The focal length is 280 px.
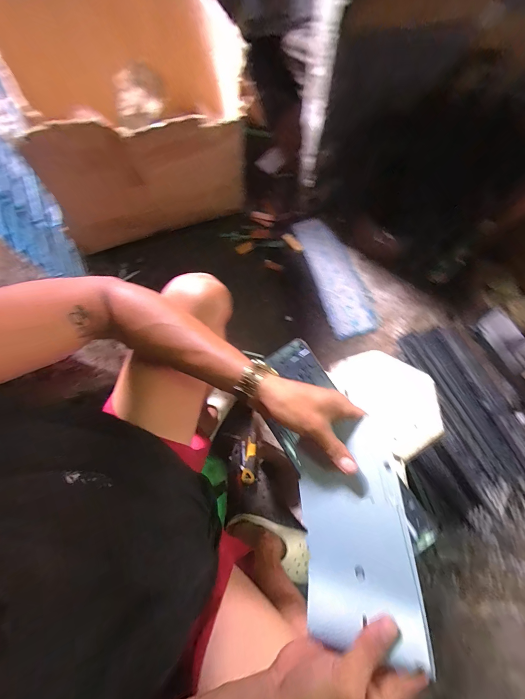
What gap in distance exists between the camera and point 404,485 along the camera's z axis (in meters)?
0.55

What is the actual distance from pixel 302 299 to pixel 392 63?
55.9cm

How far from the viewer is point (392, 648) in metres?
0.25

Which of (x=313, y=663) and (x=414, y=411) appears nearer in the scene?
(x=313, y=663)

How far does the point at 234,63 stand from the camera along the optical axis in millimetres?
820

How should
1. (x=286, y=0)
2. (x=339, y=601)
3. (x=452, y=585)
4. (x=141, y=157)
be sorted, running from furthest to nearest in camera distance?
(x=286, y=0)
(x=452, y=585)
(x=141, y=157)
(x=339, y=601)

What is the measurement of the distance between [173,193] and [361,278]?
0.60m

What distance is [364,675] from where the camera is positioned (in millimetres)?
232

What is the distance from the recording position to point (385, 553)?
0.28 m

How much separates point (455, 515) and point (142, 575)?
0.76 metres

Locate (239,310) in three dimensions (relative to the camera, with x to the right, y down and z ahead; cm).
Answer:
(-7.2, -12.2, 87.3)

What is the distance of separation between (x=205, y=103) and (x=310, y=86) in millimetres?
446

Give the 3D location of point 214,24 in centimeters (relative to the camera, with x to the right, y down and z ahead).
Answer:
(-11.5, -78.0, 67.6)

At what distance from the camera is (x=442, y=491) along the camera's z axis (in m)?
0.73

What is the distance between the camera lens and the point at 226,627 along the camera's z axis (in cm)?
41.0

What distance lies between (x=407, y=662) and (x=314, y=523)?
0.412 ft

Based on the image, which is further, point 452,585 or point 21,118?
point 452,585

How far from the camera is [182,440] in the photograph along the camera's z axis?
533 millimetres

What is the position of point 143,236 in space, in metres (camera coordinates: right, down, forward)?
(-0.348, -0.331, 0.824)

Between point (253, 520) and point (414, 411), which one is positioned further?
point (253, 520)

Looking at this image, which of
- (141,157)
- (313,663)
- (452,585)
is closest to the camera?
(313,663)

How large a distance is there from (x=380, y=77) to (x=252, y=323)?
65.1 centimetres

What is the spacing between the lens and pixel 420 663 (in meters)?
0.23
